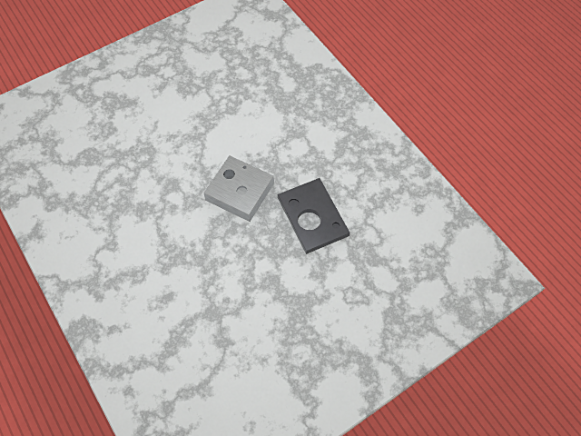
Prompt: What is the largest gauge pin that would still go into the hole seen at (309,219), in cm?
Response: ~4.3 cm

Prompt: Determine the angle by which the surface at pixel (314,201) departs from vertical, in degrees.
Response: ~90 degrees

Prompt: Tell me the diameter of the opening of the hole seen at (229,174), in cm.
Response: ~2.1 cm

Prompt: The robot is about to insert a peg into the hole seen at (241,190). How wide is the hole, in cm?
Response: ~1.9 cm

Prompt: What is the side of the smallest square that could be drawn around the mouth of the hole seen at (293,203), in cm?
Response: ~2.0 cm

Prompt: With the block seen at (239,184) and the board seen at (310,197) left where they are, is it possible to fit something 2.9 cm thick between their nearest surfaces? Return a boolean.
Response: false

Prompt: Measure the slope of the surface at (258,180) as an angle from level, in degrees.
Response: ~0 degrees

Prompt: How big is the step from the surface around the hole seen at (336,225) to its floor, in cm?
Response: ~0.5 cm

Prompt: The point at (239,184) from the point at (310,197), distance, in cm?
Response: ~13.4 cm

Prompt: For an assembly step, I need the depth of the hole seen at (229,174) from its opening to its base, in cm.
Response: ~2.5 cm

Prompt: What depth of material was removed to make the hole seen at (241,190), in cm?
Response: ~0.6 cm

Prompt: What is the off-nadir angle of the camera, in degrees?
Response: ~27 degrees

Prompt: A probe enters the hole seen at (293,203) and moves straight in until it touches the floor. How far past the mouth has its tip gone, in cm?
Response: ~0.5 cm

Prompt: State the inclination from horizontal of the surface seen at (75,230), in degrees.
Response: ~0 degrees

